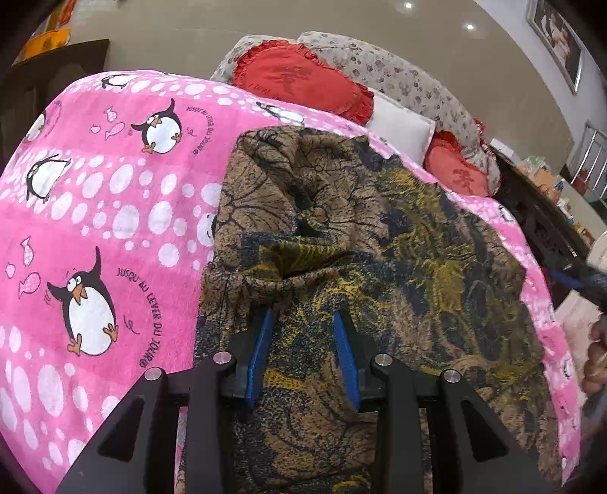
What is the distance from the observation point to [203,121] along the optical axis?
0.496 feet

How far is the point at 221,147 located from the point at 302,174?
6.4 cm

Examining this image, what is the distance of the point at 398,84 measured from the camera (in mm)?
644

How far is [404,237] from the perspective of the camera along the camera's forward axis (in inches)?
6.54

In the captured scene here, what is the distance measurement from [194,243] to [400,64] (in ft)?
3.146

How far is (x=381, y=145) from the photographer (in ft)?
1.017

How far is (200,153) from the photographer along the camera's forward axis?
14.5 cm

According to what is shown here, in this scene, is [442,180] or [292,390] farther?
[442,180]

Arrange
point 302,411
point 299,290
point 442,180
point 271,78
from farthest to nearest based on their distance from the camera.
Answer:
point 442,180 → point 271,78 → point 299,290 → point 302,411

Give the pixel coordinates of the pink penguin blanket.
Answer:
(95, 213)

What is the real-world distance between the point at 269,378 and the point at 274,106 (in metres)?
0.238

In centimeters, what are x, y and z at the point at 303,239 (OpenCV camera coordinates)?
(0.0, -0.7, 11.5)

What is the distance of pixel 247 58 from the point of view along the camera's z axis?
1.825 ft

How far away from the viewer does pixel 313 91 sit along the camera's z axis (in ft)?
1.753

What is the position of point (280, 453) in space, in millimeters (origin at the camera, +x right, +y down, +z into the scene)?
(-9, 80, 68)

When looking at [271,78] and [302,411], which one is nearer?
[302,411]

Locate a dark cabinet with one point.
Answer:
[57, 72]

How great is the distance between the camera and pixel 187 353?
0.094 m

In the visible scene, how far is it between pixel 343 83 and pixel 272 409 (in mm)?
735

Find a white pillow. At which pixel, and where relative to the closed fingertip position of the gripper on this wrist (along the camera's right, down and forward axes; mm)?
[402, 129], offset (325, -435, 504)
